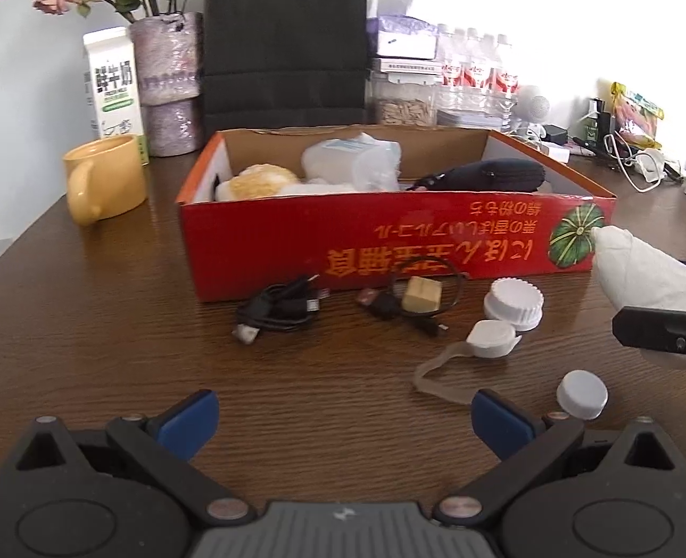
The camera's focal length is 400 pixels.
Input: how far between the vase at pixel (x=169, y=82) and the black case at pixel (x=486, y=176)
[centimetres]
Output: roughly 49.7 centimetres
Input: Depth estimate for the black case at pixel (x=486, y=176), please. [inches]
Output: roughly 11.7 inches
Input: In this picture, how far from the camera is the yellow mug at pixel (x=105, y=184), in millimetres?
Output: roughly 363 millimetres
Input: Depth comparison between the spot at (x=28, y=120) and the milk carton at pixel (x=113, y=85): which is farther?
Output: the spot at (x=28, y=120)
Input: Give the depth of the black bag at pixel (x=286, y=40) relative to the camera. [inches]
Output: roughly 20.8 inches
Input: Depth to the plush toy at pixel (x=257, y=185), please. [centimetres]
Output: roughly 28.1 centimetres
